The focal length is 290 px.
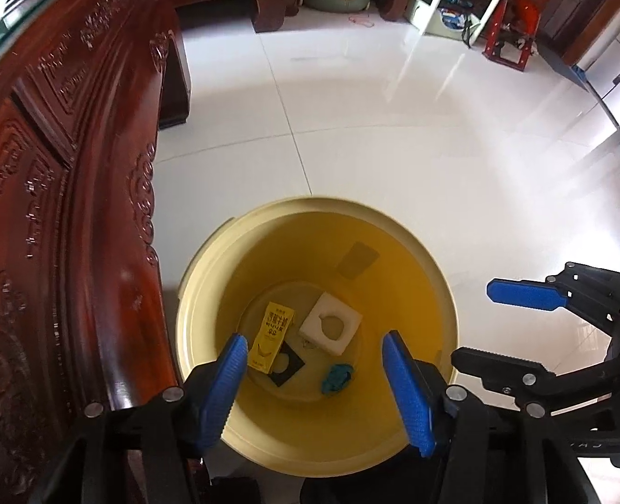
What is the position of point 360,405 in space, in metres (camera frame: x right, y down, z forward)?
(0.070, 0.214, 0.359)

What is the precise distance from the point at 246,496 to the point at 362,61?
3.916 feet

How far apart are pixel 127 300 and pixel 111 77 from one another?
0.238 m

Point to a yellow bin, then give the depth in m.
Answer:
(202, 291), 0.268 m

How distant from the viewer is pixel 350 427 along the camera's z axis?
0.982 ft

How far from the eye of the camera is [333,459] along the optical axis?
22.0 cm

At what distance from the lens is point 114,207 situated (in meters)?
0.202

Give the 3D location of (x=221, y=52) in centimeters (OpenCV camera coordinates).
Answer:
(-29.4, -66.1, 75.3)

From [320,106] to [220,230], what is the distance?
58.0 centimetres

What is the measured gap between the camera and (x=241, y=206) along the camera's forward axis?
1.904 ft

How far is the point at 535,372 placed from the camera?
9.5 centimetres

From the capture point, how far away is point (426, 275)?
0.970 feet

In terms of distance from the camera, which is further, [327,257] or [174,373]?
[327,257]

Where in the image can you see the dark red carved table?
[56,187]

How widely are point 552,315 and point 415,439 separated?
2.838ft

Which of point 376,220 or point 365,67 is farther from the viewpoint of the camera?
point 365,67

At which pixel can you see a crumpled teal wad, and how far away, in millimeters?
(336, 377), 454 millimeters

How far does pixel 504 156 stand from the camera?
76.4cm

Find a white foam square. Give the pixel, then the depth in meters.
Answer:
(330, 323), 0.476 meters

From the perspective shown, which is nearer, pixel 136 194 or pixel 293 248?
pixel 136 194

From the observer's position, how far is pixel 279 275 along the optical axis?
471 millimetres

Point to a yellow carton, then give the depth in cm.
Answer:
[273,335], 46.0 cm
